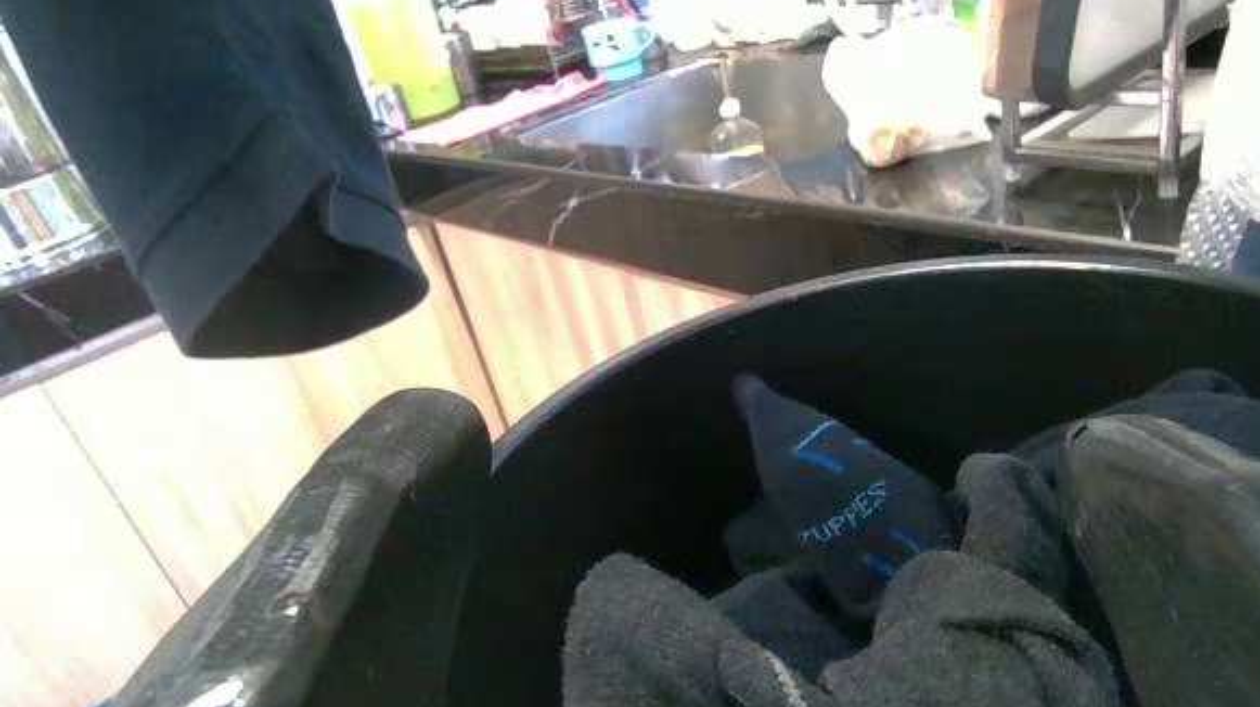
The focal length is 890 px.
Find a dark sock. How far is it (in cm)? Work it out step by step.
Pixel: (859, 512)
Edge pixels: (778, 513), (874, 447)
Size in the image = sqrt((874 - 778)^2 + (513 - 447)^2) = 116 px
Physical size ≈ 3.8 cm
Depth = focal length * physical size / size in the image = 890 * 3.8 / 116 = 29.2 cm
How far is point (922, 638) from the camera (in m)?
0.173
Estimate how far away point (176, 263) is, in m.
0.296
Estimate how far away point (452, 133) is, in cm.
135.0
